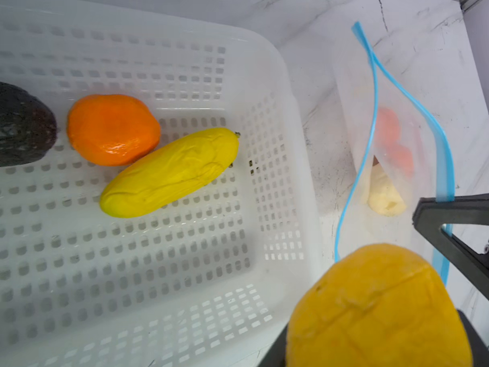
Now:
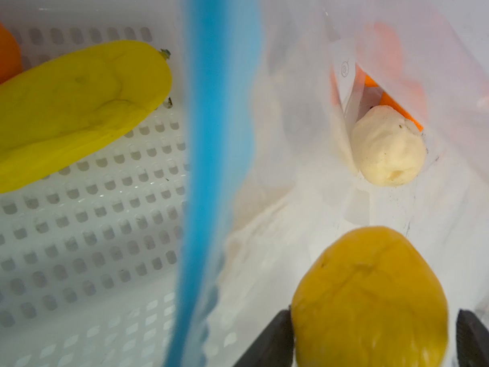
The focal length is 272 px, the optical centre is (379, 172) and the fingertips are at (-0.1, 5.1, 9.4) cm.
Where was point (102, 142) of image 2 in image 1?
[197, 187]
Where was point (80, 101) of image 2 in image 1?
[194, 162]
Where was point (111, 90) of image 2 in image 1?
[210, 157]
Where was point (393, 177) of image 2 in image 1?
[389, 207]
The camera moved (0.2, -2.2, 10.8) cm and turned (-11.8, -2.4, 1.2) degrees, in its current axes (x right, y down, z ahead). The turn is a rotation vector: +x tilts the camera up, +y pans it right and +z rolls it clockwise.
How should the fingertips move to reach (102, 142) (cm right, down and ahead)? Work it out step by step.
Same point in image 1: (197, 187)
Lens distortion: small
With the camera's turn undone = (197, 187) rotated by (11.8, 2.4, -1.2) degrees = (211, 135)
Parallax in x = 211 − 102 = 109 px
Pixels from centre = 211 − 379 = -168 px
Depth = (focal length × move right − pixels from centre × move ahead) / parallax = (272 × 0.2 − (-168) × 10.8) / 109 = (54.4 − (-1814.4)) / 109 = 1868.8 / 109 = 17.1 cm
Right of the camera = (x − centre x) × depth / focal length = (102 − 379) × 17.1 / 272 = -17.4 cm
Down from the camera = (y − centre y) × depth / focal length = (142 − 172) × 17.1 / 272 = -1.9 cm
Offset = (right, down, depth) − fingertips = (-17.4, -1.9, 17.1) − (-0.1, 5.1, 9.4) = (-17.3, -7.0, 7.7) cm
Between the fingers? no
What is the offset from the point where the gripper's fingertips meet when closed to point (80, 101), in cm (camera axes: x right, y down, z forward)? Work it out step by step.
Same point in image 1: (194, 162)
Lens distortion: small
With the camera's turn undone = (194, 162) rotated by (11.8, 2.4, -1.2) degrees = (205, 110)
Parallax in x = 205 − 80 = 125 px
Pixels from centre = 205 − 379 = -174 px
Depth = (focal length × move right − pixels from centre × move ahead) / parallax = (272 × 0.2 − (-174) × 10.8) / 125 = (54.4 − (-1879.2)) / 125 = 1933.6 / 125 = 15.5 cm
Right of the camera ≈ -17.1 cm
Down from the camera ≈ -3.8 cm
Offset = (right, down, depth) − fingertips = (-17.1, -3.8, 15.5) − (-0.1, 5.1, 9.4) = (-17.0, -8.9, 6.1) cm
Between the fingers? no
